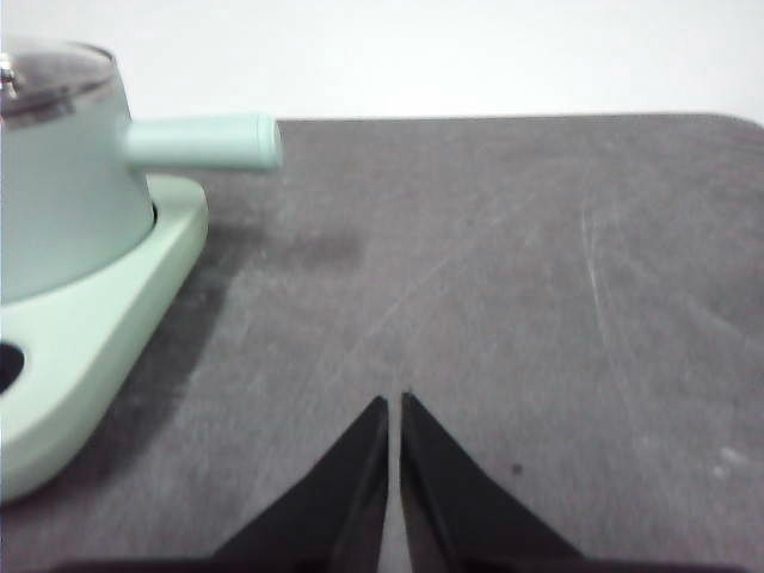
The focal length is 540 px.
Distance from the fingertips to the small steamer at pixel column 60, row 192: 22.1 cm.
